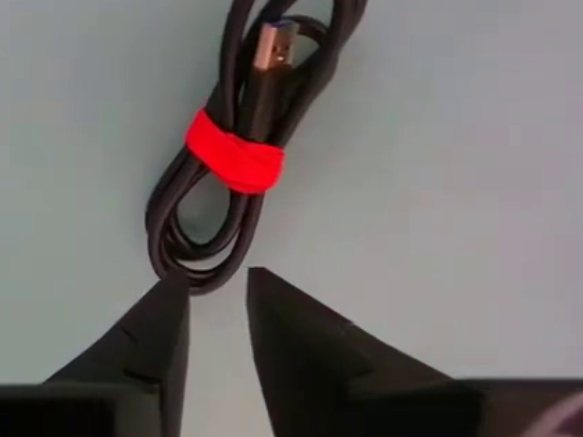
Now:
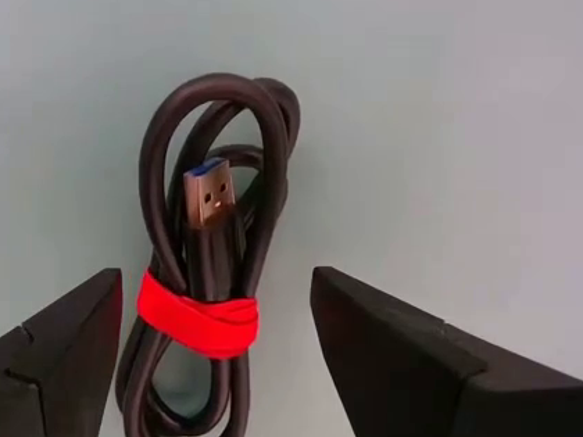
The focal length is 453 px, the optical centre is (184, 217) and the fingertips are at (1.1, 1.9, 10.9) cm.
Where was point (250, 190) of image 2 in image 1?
[303, 65]
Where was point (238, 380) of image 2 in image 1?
[250, 215]
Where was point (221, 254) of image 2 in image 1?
[270, 104]
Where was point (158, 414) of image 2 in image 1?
[176, 237]
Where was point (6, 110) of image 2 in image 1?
out of view
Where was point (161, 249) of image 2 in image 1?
[225, 82]
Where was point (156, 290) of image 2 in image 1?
[206, 124]
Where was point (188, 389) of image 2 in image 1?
[203, 223]
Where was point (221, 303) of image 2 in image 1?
[258, 143]
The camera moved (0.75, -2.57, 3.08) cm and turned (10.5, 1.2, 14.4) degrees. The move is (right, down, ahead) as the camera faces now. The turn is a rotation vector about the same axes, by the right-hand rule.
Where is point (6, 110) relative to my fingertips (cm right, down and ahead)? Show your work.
Match in image 1: out of view, so can't triangulate
Depth by eye: about 12.5 cm
Right of the camera = (x - centre x) * depth / focal length = (6 - 184) * 12.5 / 453 = -4.9 cm
Down from the camera = (y - centre y) * depth / focal length = (110 - 217) * 12.5 / 453 = -3.0 cm
From the fingertips = (right, down, depth) - fingertips = (-4.9, -3.0, 12.5) - (1.1, 1.9, 10.9) = (-6.0, -4.9, 1.6) cm
Between the fingers? no
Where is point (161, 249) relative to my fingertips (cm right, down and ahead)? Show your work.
Match in image 1: (225, 82)
Lens distortion: small
Without the rotation = (225, 82) rotated by (-10.5, -1.2, -14.4) degrees = (191, 163)
Shift in y = 163 - 249 = -86 px
Pixels from centre = 163 - 217 = -54 px
Depth = (focal length * move down - pixels from centre * move ahead) / shift = (453 * (-2.57) - (-54) * 3.08) / (-86) = (-1164.21 - (-166.32)) / (-86) = -997.89 / (-86) = 11.6 cm
Right of the camera = (x - centre x) * depth / focal length = (161 - 184) * 11.6 / 453 = -0.6 cm
Down from the camera = (y - centre y) * depth / focal length = (249 - 217) * 11.6 / 453 = 0.8 cm
From the fingertips = (right, down, depth) - fingertips = (-0.6, 0.8, 11.6) - (1.1, 1.9, 10.9) = (-1.7, -1.1, 0.7) cm
Between the fingers? maybe
